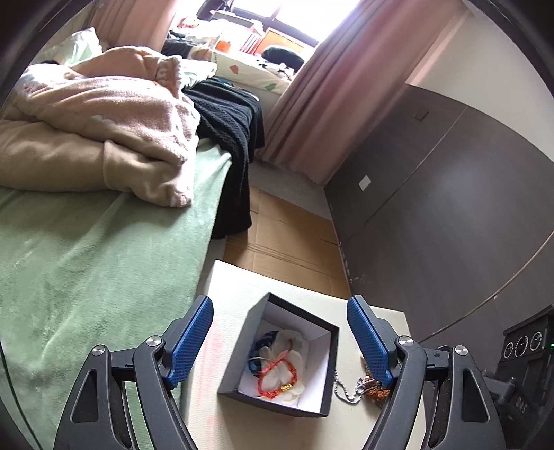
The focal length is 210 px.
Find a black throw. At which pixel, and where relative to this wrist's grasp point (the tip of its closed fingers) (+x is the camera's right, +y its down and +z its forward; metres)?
[231, 131], offset (-0.129, -0.336, 0.393)

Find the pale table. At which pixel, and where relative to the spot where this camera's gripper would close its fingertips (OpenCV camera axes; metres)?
[222, 408], offset (-0.058, 0.139, 0.035)

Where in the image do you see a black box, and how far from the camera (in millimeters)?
(277, 404), 146 millimeters

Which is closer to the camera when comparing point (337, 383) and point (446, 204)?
point (337, 383)

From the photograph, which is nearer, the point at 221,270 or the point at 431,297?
the point at 221,270

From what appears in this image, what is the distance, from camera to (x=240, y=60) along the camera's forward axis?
1.091 meters

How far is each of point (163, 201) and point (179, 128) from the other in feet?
0.541

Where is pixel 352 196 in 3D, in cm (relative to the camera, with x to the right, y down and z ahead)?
(50.0, -30.1, 136.1)

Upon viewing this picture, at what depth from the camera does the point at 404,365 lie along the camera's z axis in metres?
0.057

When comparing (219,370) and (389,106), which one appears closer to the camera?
(219,370)

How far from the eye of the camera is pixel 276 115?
124.8 cm

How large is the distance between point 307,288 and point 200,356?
31.95 inches

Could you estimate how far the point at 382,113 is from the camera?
120.9 centimetres

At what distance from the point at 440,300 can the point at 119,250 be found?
3.043 feet

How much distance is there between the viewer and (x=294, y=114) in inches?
48.52

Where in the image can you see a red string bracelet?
(277,375)

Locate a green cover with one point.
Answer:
(86, 270)

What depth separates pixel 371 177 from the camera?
1239 mm

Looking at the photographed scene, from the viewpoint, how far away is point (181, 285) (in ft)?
0.799

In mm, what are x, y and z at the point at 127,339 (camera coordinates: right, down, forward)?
(-156, 102, 162)

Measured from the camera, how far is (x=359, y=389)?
0.255 m

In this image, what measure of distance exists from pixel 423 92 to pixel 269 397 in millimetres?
1645
